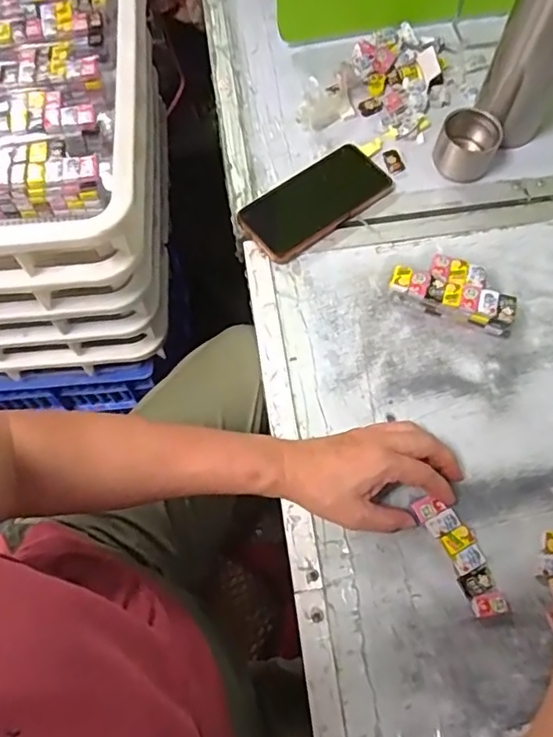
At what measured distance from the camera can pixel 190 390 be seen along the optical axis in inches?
24.17

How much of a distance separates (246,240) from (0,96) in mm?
297

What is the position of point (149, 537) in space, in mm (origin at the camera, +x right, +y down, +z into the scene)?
(-122, 162, 543)

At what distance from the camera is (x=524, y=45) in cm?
55.9

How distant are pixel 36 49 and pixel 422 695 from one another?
28.69 inches

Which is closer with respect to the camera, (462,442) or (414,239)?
(462,442)

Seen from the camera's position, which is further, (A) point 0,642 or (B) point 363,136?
(B) point 363,136

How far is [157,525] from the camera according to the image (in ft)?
1.837

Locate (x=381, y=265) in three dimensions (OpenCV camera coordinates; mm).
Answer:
(111, -109, 601)

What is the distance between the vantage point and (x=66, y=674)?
26.6 centimetres

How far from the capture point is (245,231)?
60.9 centimetres

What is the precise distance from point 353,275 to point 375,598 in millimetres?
316

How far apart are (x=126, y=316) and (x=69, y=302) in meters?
0.080

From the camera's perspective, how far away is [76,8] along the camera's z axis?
2.106 ft

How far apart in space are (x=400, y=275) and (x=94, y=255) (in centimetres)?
30.8

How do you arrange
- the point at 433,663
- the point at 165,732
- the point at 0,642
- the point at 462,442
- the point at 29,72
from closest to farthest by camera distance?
the point at 0,642
the point at 165,732
the point at 433,663
the point at 462,442
the point at 29,72

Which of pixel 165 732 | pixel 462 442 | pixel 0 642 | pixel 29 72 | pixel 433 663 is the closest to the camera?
pixel 0 642

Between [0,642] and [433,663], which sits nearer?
[0,642]

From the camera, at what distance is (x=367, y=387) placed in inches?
21.60

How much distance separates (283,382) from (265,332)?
55mm

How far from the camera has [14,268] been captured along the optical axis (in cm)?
57.7

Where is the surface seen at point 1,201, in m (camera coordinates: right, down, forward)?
(-0.272, -0.165, 0.560)

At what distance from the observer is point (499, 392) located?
543 mm
